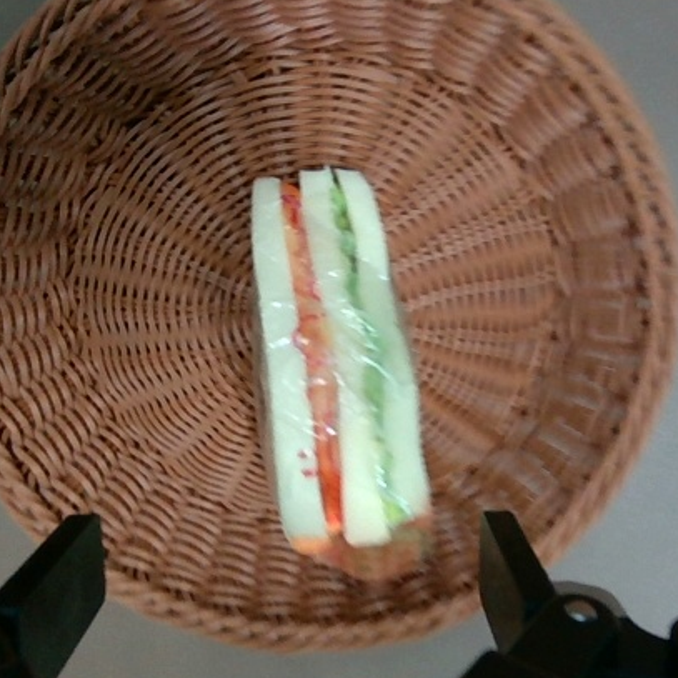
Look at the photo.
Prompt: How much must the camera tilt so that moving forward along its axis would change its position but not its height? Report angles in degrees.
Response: 75

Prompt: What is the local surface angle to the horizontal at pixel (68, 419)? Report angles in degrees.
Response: 61

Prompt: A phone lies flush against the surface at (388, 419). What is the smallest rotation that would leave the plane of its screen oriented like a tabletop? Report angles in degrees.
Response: 43

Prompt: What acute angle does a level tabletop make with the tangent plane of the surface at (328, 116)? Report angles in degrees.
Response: 1

